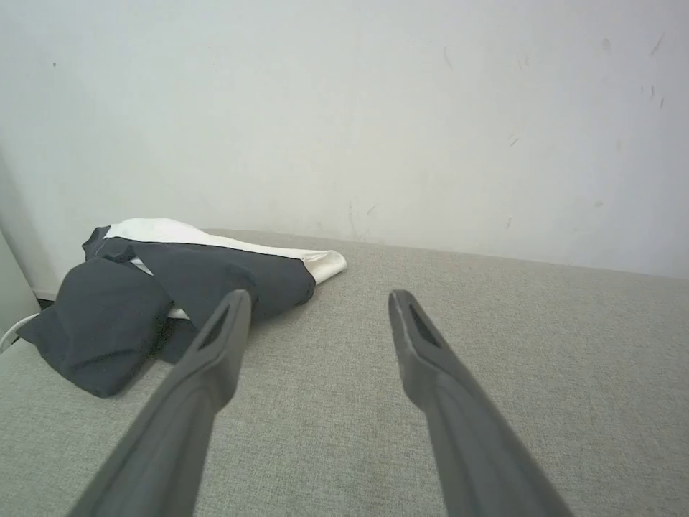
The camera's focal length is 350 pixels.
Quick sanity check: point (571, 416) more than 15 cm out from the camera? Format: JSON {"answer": true}
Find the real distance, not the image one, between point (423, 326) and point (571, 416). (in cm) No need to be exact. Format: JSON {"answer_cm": 22}
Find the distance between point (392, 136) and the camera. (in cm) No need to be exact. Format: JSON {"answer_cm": 55}
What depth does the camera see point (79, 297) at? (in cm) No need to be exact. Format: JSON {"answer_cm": 28}
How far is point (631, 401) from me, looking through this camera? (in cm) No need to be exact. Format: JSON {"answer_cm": 25}
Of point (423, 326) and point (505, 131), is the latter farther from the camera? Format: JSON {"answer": true}
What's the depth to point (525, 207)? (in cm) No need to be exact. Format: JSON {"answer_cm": 57}
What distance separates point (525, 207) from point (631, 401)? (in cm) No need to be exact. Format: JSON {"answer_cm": 38}
